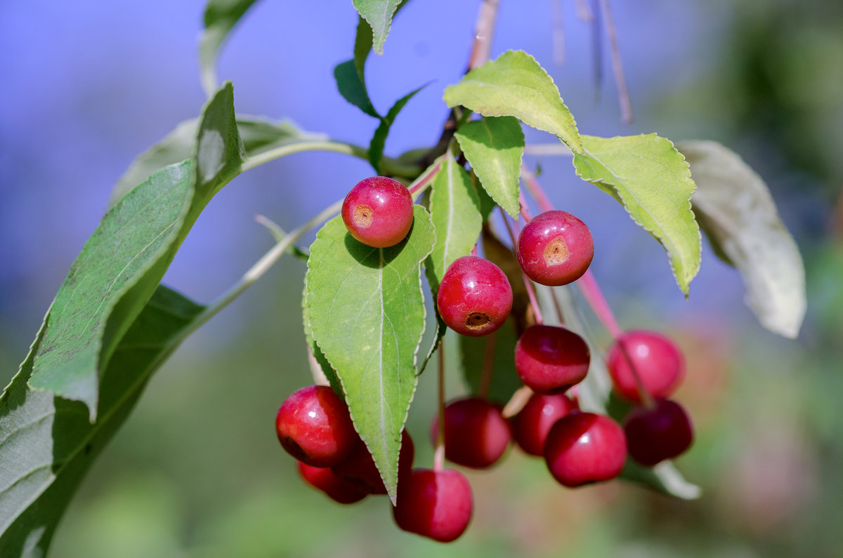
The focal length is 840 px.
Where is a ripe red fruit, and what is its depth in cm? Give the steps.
Position in the image: (315, 427)
Edges: (289, 396), (343, 458)
Size in pixels = √((343 - 289)² + (458 - 396)²) = 82 px
True size ≈ 1.2 cm
Distance from the camera = focal length × true size / size in pixels = 840 × 1.2 / 82 = 12.3 cm
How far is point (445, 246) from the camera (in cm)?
11.6
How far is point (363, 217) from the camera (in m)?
0.108
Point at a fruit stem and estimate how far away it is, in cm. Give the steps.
Position in the image: (442, 414)
Edges: (438, 471), (442, 344)
Size in pixels = √((442 - 438)² + (471 - 344)²) = 127 px
True size ≈ 2.1 cm
Distance from the camera = focal length × true size / size in pixels = 840 × 2.1 / 127 = 13.9 cm
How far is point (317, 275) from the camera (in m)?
0.110
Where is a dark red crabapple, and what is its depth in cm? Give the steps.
Position in the image: (585, 449)
Edges: (544, 457), (625, 441)
Size in pixels = √((625 - 544)² + (457 - 441)²) = 83 px
True size ≈ 1.3 cm
Distance from the camera = focal length × true size / size in pixels = 840 × 1.3 / 83 = 13.2 cm
